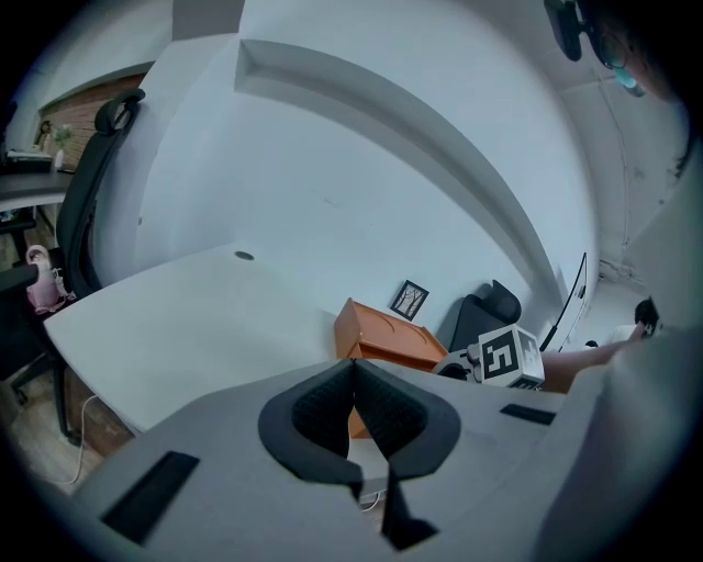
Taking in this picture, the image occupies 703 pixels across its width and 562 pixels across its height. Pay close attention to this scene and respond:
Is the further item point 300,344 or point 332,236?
point 332,236

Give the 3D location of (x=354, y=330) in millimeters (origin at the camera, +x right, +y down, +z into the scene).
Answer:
(2, 102, 326)

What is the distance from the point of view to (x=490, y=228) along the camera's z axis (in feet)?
2.503

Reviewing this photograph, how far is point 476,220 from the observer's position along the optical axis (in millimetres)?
732

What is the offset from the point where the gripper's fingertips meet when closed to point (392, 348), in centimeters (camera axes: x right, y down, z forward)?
(7.0, 8.1, 20.0)

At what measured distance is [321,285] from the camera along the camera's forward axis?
2.282 ft

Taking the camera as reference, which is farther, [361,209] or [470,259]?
[470,259]

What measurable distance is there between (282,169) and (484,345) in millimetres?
777

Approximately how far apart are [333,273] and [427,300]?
520 mm

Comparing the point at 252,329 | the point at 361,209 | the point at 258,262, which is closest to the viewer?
the point at 252,329

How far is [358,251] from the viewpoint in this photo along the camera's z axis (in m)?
0.694

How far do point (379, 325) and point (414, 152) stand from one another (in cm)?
72.4

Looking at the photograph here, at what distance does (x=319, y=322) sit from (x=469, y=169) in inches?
36.04

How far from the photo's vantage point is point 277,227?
1.997 ft

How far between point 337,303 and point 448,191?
0.718 metres

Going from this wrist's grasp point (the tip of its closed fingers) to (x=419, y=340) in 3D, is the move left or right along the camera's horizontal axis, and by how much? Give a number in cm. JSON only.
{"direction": "right", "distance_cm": 16.3}

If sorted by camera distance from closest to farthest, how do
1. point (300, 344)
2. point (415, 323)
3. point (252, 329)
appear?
1. point (252, 329)
2. point (300, 344)
3. point (415, 323)

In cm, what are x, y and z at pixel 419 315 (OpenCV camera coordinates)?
(36.1, 19.2, 86.5)

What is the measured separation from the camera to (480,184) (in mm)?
652

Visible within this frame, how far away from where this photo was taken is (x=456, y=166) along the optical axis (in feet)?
2.045

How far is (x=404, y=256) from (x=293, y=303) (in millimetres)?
528

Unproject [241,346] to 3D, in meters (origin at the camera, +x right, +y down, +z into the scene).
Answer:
(-0.178, 0.105, 0.225)

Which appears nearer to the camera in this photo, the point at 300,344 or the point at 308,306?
the point at 300,344

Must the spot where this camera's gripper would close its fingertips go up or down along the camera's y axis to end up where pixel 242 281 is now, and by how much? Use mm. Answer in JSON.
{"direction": "up", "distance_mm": 51}

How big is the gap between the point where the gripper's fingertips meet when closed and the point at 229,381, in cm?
19.2

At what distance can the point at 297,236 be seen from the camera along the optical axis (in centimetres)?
63.3

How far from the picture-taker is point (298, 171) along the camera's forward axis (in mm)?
555
